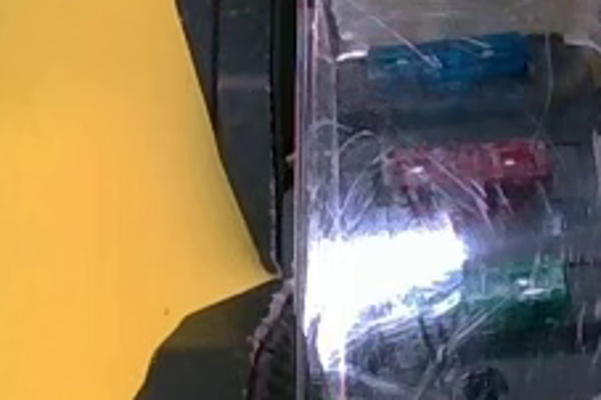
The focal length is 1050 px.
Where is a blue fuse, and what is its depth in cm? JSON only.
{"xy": [454, 62], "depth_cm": 11.1}
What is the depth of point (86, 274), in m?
0.141
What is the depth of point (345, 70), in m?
0.112
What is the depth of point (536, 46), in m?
0.111
